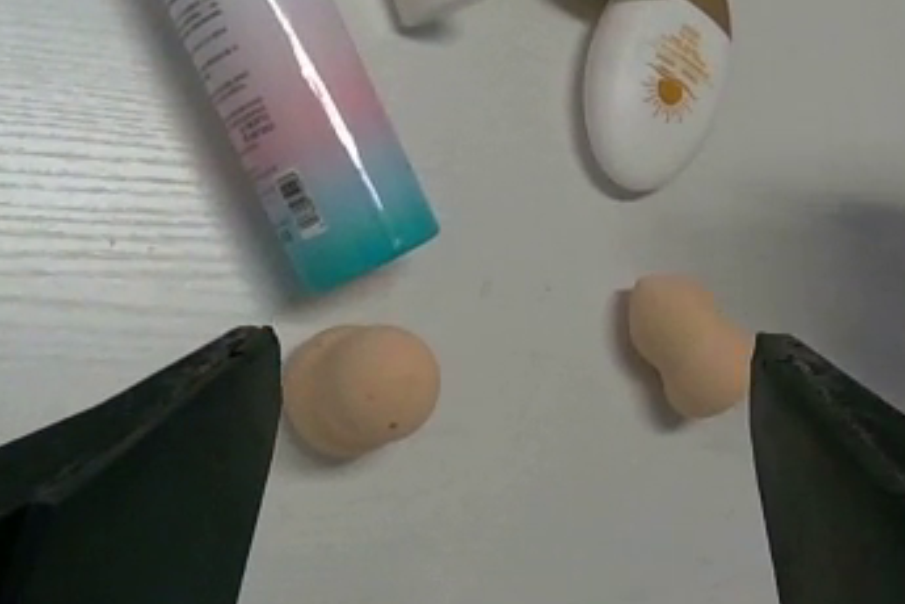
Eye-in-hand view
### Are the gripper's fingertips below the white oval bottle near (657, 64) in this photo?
yes

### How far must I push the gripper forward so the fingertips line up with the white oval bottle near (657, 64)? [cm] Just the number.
21.4

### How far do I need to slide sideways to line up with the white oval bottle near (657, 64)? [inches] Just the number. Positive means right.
1.8

